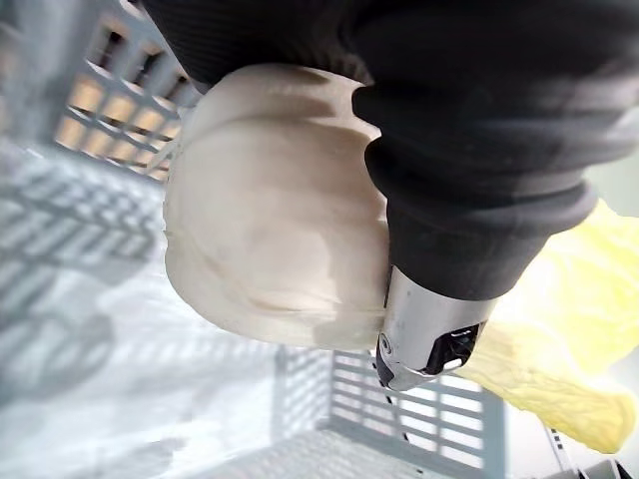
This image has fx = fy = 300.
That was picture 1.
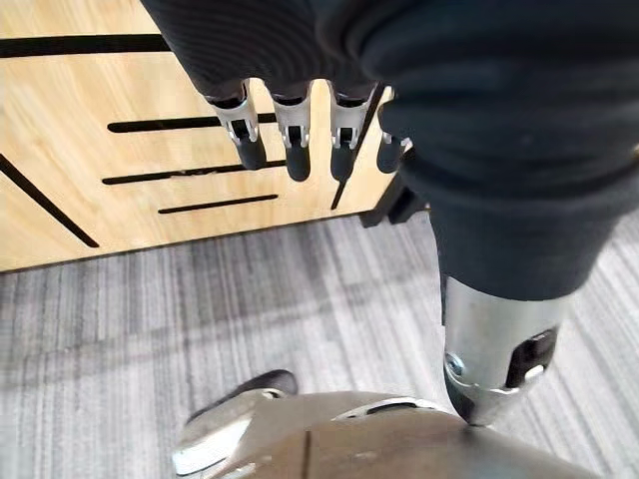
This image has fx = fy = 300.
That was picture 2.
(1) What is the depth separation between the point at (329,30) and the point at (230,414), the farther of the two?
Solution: 226 mm
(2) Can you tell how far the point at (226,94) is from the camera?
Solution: 110 mm
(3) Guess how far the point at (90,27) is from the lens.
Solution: 196 mm
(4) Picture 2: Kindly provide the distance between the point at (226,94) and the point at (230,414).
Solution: 280 mm
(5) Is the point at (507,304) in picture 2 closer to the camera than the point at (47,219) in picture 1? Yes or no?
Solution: yes
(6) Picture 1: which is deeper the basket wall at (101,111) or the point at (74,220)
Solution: the point at (74,220)
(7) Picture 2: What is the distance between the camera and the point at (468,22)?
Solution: 41 mm
